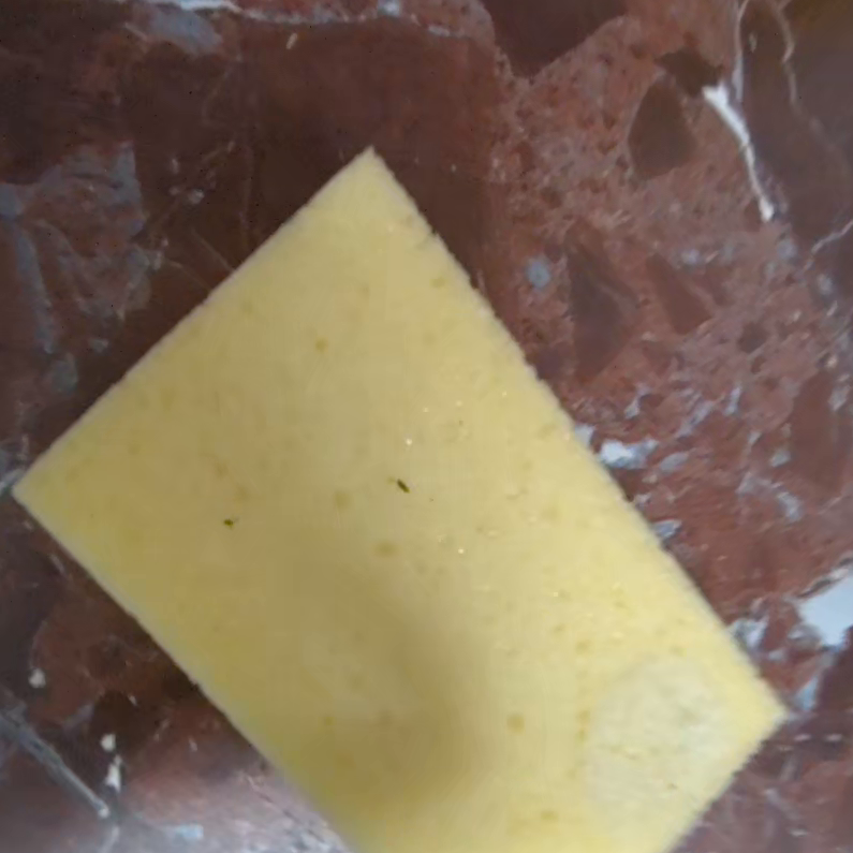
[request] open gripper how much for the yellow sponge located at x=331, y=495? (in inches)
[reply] 2.6
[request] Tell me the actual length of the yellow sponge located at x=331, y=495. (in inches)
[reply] 4.4
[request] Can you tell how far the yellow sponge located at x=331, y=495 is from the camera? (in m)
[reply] 0.107
